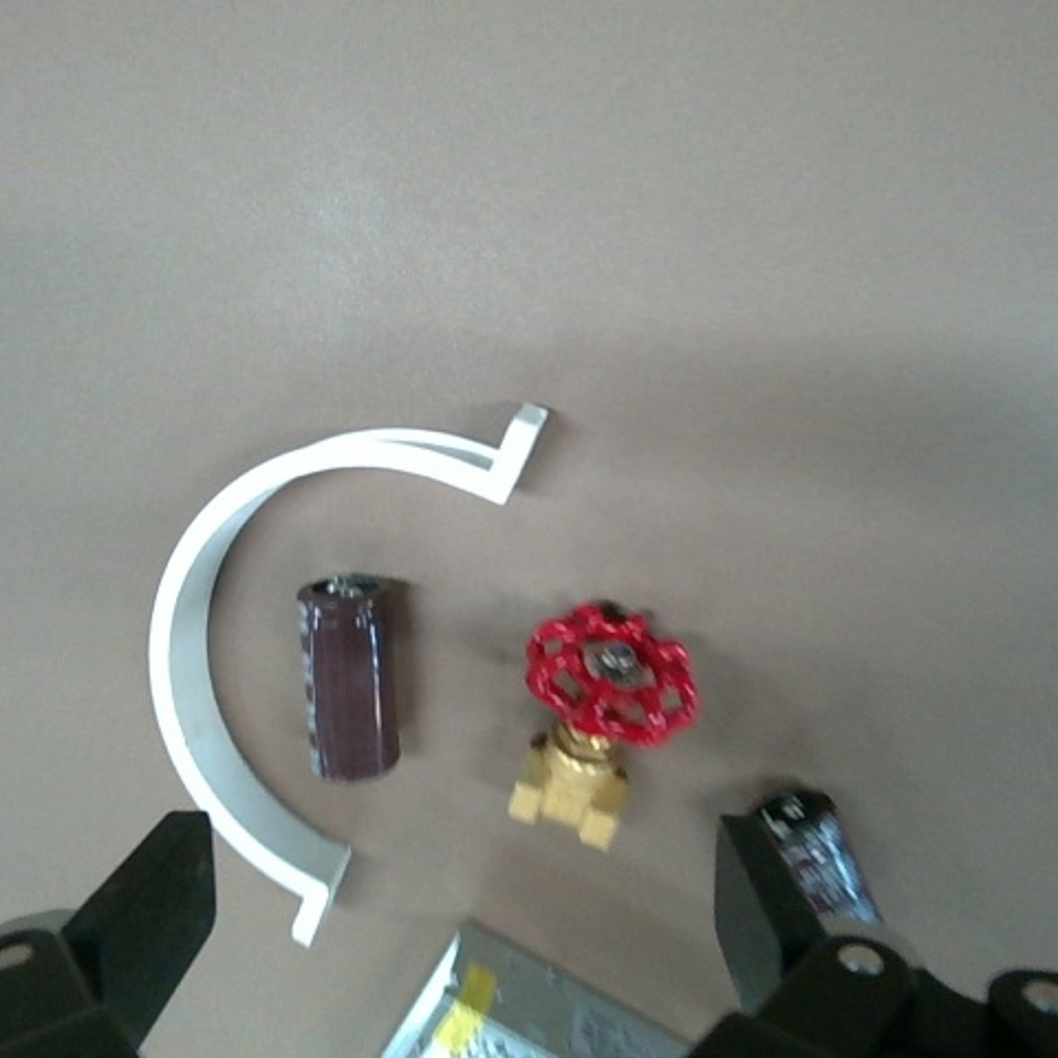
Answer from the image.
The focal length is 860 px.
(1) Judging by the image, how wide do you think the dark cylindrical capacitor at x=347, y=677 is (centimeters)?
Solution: 2.8
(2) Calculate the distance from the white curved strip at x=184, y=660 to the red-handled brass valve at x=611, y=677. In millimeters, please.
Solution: 148
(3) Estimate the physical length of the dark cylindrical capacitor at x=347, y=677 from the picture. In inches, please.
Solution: 2.6
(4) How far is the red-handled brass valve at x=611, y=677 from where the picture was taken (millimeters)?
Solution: 243
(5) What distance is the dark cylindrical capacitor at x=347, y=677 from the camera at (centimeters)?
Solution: 26.6
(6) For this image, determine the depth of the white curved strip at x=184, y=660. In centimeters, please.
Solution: 29.0
